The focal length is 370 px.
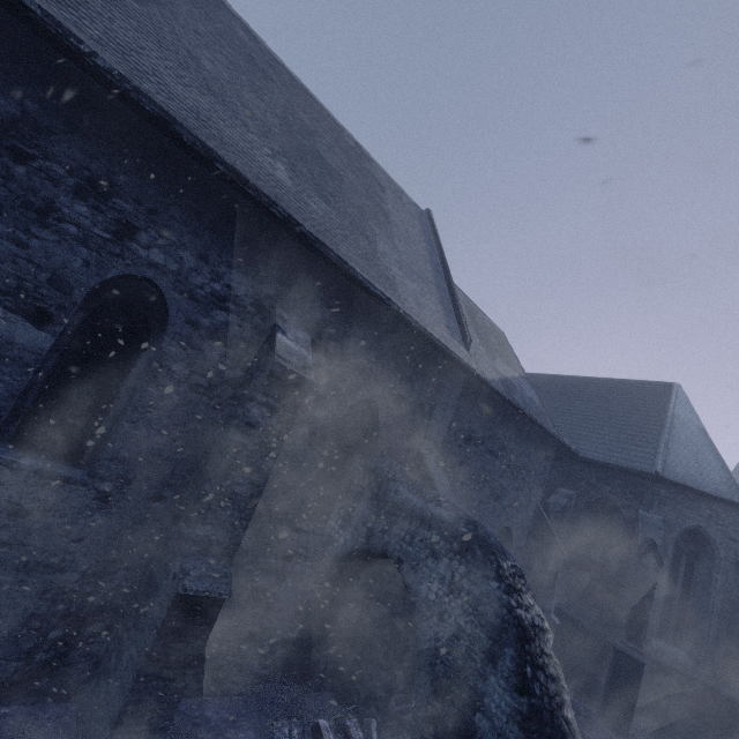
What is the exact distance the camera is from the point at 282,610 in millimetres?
6461

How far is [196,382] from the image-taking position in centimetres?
548

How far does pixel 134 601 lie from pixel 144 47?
25.9ft

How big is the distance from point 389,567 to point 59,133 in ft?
28.0

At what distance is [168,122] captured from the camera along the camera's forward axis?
4645 millimetres

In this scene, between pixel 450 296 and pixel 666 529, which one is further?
pixel 666 529

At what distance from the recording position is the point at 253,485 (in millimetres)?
4934

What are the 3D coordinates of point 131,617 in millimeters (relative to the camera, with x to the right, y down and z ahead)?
(-3088, 3208, 4785)

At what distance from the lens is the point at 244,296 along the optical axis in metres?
5.84

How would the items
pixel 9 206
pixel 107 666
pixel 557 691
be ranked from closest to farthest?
pixel 557 691 < pixel 9 206 < pixel 107 666

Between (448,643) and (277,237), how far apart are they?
6.20 metres

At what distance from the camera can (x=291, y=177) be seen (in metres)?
6.96

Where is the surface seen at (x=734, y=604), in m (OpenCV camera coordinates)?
(10.71, 6.89, 10.83)

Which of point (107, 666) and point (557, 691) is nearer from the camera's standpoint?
point (557, 691)

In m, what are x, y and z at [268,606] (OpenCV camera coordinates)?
(-1.72, 4.05, 6.30)

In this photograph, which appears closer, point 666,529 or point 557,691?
point 557,691

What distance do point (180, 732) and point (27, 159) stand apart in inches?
283

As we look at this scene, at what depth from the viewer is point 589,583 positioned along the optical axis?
12.6m

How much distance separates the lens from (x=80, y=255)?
15.1 feet

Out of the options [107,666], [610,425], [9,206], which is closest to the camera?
[9,206]

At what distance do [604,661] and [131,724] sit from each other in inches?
494

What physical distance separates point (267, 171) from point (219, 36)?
14.3 feet

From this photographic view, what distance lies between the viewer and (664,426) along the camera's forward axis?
13.9m
